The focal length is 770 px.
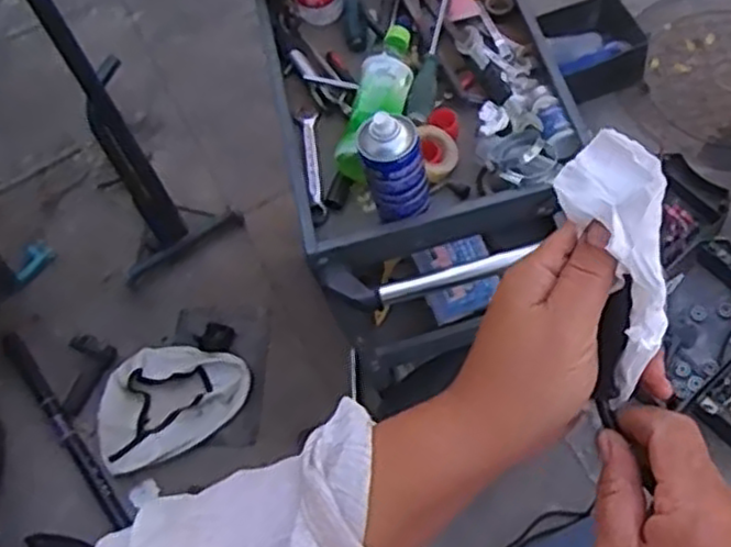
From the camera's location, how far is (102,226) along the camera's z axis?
6.209ft

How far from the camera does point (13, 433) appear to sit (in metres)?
1.690

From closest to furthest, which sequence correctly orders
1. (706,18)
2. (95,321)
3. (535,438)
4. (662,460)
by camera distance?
(662,460) < (535,438) < (95,321) < (706,18)

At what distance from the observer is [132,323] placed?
174.7 centimetres

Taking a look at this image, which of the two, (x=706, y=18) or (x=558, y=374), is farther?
(x=706, y=18)

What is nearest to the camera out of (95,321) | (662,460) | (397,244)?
(662,460)

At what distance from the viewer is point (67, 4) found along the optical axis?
7.376 ft

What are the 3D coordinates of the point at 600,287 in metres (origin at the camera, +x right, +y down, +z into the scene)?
(0.106, 0.006, 0.336)

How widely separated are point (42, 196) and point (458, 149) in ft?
4.426

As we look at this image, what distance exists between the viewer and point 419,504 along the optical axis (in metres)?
0.358

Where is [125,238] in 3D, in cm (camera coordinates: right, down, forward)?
(-52.3, -8.1, 185.8)

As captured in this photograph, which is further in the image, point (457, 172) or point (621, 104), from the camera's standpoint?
point (621, 104)

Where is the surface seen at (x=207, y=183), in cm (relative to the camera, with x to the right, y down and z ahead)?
(-36.4, -21.7, 193.6)

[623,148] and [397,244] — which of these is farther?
[397,244]

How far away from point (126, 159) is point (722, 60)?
1456 millimetres

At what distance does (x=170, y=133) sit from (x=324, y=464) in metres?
1.772

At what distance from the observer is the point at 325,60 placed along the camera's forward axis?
1081 mm

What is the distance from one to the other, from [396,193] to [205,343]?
0.947 metres

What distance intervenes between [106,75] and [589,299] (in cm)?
133.8

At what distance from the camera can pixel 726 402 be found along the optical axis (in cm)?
138.4

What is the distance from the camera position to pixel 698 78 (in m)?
1.865

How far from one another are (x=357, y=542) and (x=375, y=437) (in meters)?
0.046

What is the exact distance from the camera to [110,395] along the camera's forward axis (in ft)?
5.466
